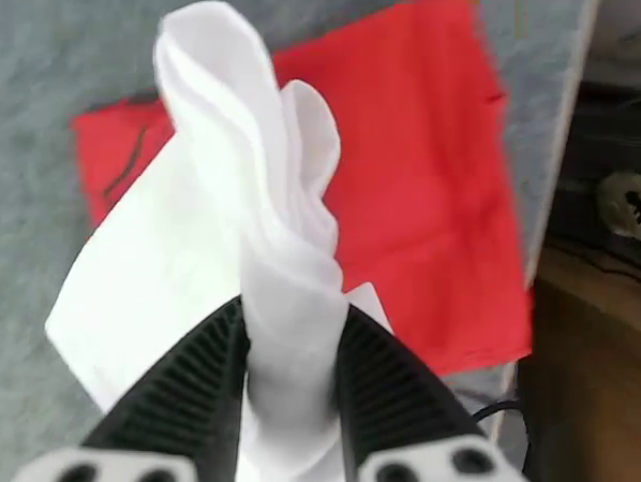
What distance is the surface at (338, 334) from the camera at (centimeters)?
about 11.2 cm
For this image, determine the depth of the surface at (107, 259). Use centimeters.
about 19.9 cm
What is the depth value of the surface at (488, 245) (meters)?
about 0.185 m
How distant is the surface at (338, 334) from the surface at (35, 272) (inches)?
about 6.8 in
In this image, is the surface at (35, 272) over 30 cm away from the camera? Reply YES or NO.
NO
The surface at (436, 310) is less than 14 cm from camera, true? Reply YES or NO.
NO
